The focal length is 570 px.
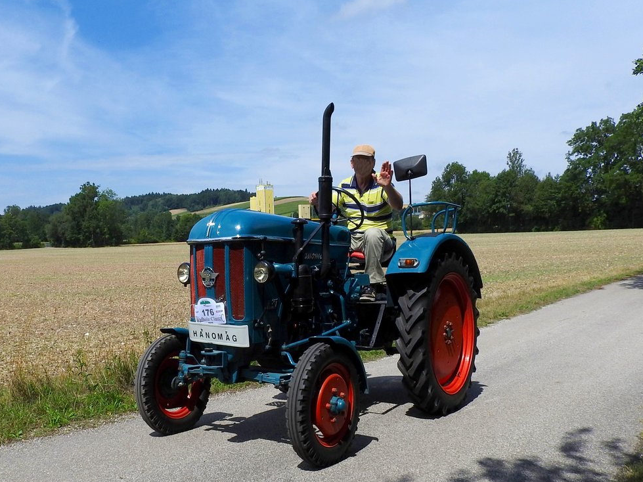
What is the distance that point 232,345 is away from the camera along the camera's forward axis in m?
3.77

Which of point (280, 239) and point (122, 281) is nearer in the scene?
point (280, 239)

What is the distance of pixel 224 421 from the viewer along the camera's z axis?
462 cm

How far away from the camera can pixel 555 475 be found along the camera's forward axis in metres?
3.48

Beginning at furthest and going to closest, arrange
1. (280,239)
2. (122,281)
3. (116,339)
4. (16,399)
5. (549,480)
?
(122,281), (116,339), (16,399), (280,239), (549,480)

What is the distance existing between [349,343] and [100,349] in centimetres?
467

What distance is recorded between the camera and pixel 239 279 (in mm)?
3826

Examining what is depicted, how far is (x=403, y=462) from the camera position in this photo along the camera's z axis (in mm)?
3719

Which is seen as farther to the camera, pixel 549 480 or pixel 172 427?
pixel 172 427

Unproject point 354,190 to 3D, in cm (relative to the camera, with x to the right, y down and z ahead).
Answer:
(30, -47, 528)

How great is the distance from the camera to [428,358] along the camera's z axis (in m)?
4.53

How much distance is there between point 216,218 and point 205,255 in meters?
0.27

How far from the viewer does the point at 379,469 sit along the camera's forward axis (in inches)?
142

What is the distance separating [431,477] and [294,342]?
1.21 meters

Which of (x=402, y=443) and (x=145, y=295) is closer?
(x=402, y=443)

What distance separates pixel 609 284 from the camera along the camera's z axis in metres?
14.6

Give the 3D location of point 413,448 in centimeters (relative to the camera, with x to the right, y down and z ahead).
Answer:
(62, 142, 396)

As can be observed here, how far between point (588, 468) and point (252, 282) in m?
2.37

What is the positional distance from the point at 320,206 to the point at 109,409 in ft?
8.44

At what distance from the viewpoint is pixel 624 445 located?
3.95m

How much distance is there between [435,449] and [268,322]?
1422 millimetres

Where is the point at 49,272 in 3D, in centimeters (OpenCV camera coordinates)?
(-1510, 173, 3118)

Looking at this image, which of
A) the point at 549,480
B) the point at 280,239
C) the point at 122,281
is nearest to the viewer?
the point at 549,480
